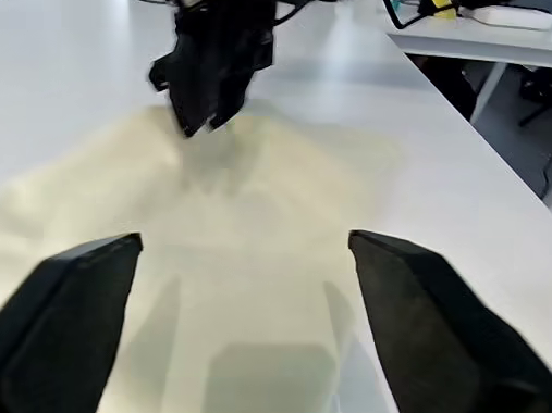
Between point [25, 287] and point [162, 195], which is further from where the shot was taken?
=> point [162, 195]
Relative to the camera, is point [240, 214] farther off than point [22, 292]? Reply YES or NO.
=> YES
Let me check the distance from point [240, 214] to point [210, 251]. (in centimeters)
=> 3.6
